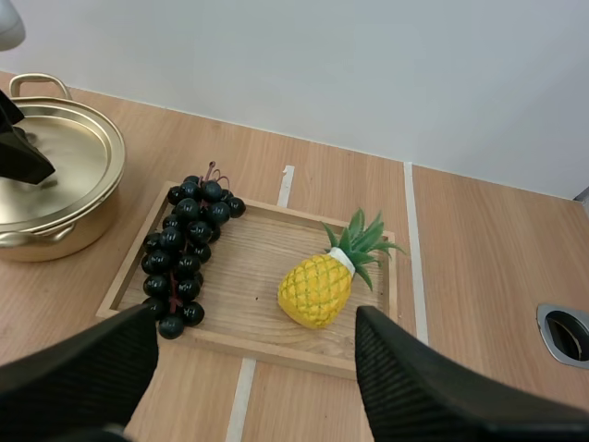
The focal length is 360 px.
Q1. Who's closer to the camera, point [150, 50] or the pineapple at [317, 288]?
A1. The closer one is the pineapple at [317, 288].

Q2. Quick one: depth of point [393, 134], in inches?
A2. Point [393, 134] sits about 19.2 inches away.

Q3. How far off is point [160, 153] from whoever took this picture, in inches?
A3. Around 17.9 inches.

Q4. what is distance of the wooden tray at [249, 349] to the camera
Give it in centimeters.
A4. I'd estimate 30.4 centimeters.

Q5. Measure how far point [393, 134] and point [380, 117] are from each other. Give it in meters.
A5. About 0.033 meters.

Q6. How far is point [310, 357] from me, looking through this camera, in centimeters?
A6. It's about 30.7 centimeters away.

